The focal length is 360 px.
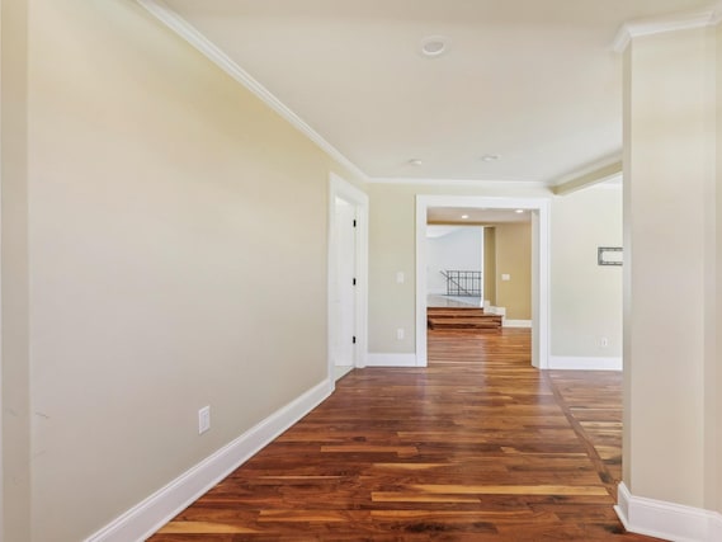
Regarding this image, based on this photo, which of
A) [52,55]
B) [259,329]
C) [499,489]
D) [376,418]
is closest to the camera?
[52,55]

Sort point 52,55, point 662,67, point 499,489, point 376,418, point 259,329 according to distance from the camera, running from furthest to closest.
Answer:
1. point 376,418
2. point 259,329
3. point 499,489
4. point 662,67
5. point 52,55

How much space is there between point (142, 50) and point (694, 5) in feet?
7.52

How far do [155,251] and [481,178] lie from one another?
149 inches

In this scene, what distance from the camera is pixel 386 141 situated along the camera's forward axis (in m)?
3.11

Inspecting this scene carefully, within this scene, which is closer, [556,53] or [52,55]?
[52,55]

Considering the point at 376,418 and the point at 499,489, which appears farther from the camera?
the point at 376,418

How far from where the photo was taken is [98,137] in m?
1.30

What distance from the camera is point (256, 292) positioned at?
2302 mm

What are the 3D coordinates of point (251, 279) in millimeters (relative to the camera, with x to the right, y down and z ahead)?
(-693, 56, 2249)

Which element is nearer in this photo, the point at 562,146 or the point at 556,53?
the point at 556,53

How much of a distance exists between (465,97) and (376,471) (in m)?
2.35

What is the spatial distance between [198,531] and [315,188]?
2.45 meters

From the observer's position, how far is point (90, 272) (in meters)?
1.29

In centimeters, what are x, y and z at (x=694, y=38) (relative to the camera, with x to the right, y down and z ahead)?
(145, -101, 161)

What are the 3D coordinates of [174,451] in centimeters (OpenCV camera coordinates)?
(-89, 86, 168)

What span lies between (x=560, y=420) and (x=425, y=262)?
7.39 ft

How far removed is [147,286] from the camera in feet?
4.98

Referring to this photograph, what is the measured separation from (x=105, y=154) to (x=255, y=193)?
100 cm

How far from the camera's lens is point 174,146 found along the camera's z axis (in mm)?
1636

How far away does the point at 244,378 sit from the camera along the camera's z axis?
218 cm

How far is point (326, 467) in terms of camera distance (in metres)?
2.14

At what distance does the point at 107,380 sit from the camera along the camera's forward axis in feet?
4.43
